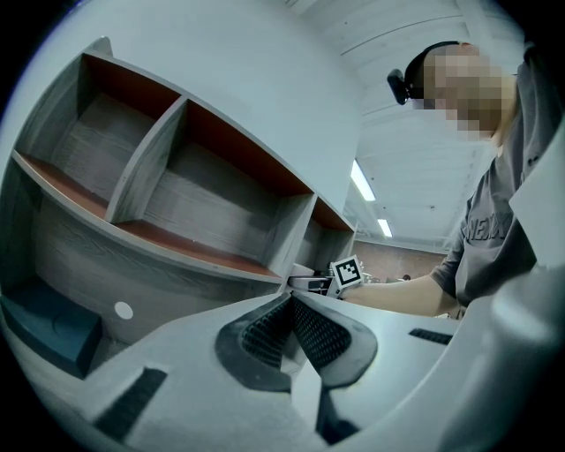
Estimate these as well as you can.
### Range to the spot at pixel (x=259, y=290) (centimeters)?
Roughly 32.2 centimeters

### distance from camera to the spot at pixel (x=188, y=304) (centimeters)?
Roughly 26.8 centimeters

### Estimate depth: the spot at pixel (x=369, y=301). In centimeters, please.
Roughly 26.8 centimeters

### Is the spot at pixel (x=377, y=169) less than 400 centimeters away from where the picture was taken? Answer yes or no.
Yes

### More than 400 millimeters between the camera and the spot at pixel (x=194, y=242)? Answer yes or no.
No

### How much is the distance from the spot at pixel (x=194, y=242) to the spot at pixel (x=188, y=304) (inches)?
Roughly 6.8 inches

